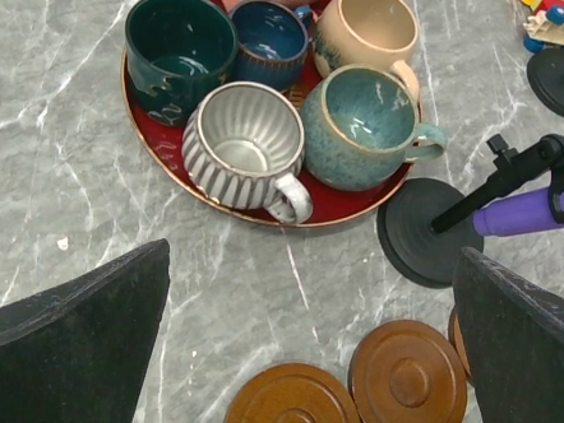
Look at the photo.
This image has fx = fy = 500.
Pixel (296, 404) and pixel (292, 7) differ in depth, and the closer of them is pixel (296, 404).
Pixel (351, 27) and pixel (456, 391) differ in depth, and the closer of them is pixel (456, 391).
Pixel (419, 245) and pixel (457, 114) differ in depth, and the closer of them is pixel (419, 245).
Looking through the camera, pixel (328, 251) is about forty-six centimetres away.
A string stretched from pixel (292, 7) to pixel (457, 114) would measure twenty-three centimetres.
